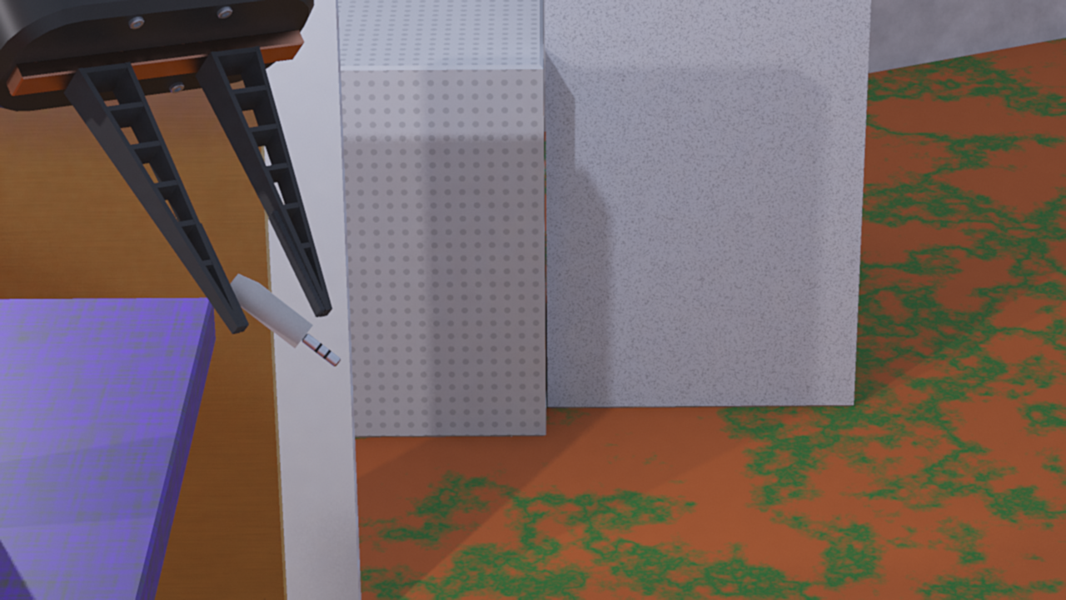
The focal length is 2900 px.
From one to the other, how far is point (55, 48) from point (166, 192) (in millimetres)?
58

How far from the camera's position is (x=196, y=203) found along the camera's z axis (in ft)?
6.315

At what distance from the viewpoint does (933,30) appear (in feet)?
15.454

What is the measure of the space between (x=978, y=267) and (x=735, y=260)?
1.950ft

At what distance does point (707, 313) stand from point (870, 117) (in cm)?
105.0

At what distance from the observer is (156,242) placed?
6.354ft

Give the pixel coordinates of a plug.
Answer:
(278,317)

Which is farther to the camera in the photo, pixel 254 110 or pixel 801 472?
pixel 801 472

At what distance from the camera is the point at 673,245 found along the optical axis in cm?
351.5

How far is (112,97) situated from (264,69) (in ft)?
0.172

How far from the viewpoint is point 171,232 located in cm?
92.9

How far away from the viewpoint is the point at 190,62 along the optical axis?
3.182ft

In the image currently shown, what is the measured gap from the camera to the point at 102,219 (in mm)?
1930

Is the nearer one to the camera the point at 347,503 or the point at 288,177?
the point at 288,177

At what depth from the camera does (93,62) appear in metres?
0.946

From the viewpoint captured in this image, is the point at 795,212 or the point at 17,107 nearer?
the point at 17,107

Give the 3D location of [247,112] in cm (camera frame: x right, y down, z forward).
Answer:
(-18.7, -12.3, 189.8)

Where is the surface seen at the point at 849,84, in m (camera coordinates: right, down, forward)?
(0.375, -0.255, 3.427)
